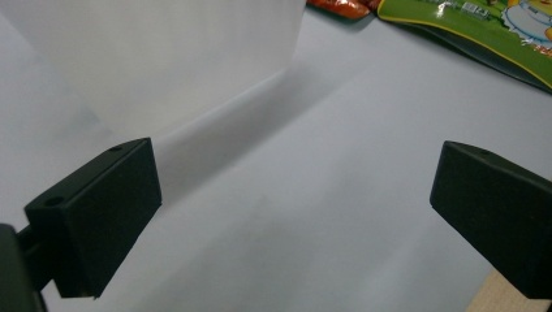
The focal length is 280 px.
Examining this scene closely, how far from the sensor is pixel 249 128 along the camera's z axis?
17.0 centimetres

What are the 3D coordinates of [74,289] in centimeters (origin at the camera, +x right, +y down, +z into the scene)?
(-4.4, 2.9, 6.1)

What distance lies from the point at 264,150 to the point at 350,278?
8.0 centimetres

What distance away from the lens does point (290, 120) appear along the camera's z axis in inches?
6.87

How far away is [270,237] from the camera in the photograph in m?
0.14

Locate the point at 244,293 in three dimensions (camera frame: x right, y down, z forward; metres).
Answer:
(-0.014, 0.061, 0.124)

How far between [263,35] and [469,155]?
122 millimetres

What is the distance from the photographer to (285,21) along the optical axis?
0.17m

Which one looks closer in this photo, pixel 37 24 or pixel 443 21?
pixel 37 24

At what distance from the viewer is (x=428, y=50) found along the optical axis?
213 millimetres

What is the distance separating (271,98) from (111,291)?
5.27 inches

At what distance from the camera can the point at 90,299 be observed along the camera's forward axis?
11.1cm

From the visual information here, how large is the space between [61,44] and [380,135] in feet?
0.52

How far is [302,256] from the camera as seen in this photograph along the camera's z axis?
0.435ft

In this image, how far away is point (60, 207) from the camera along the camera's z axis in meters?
0.06

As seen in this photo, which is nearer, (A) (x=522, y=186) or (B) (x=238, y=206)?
(A) (x=522, y=186)

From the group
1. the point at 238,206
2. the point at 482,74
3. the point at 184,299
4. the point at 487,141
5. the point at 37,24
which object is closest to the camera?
the point at 37,24

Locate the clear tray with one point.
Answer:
(162, 59)
